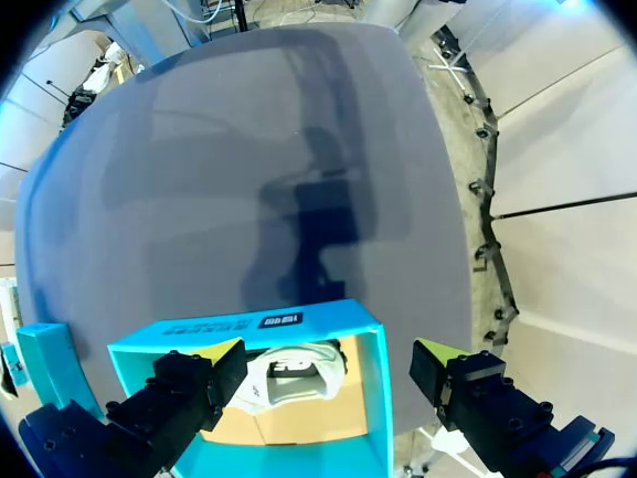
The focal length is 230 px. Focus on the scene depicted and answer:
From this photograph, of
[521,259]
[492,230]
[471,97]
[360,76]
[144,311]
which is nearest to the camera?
[144,311]

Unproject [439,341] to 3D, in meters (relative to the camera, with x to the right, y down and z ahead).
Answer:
(0.225, 0.189, 0.361)

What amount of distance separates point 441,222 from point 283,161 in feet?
0.963

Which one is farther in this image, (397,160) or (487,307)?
(487,307)

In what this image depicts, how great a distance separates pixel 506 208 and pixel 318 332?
126.4 cm

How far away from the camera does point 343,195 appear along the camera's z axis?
37.0 centimetres

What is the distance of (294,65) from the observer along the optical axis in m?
0.385

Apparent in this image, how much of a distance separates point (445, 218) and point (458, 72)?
6.081ft

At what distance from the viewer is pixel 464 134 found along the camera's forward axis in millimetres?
1234

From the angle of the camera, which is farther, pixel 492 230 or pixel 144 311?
pixel 492 230

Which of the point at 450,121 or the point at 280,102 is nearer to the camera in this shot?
the point at 280,102

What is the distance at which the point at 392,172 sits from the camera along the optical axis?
0.378 metres

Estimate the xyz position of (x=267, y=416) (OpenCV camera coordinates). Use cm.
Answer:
(-9.9, 32.5, 33.2)

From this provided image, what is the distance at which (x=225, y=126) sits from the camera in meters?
0.370

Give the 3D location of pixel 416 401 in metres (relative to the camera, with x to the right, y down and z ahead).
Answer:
(0.194, 0.323, 0.353)

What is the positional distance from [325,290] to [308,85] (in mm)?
381

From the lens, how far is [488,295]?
116.8cm

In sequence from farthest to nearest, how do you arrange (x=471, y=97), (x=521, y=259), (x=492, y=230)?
(x=471, y=97) > (x=492, y=230) > (x=521, y=259)

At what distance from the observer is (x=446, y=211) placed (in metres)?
0.379

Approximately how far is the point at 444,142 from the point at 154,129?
1.961 feet

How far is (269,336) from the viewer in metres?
0.231

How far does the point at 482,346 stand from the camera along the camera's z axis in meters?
1.150

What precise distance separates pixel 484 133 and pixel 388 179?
147.0cm
